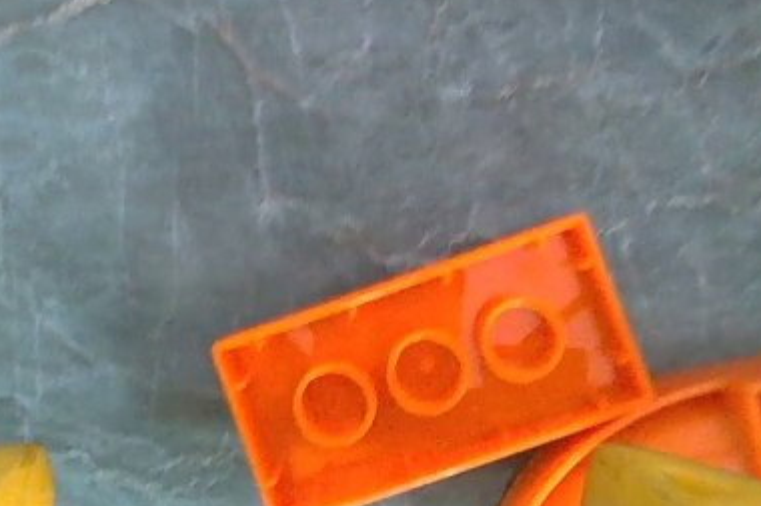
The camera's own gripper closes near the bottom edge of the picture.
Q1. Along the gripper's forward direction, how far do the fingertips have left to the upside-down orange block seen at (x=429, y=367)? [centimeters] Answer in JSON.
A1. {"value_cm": 3.3}

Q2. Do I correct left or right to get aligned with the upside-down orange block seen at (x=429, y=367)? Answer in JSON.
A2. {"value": "right"}

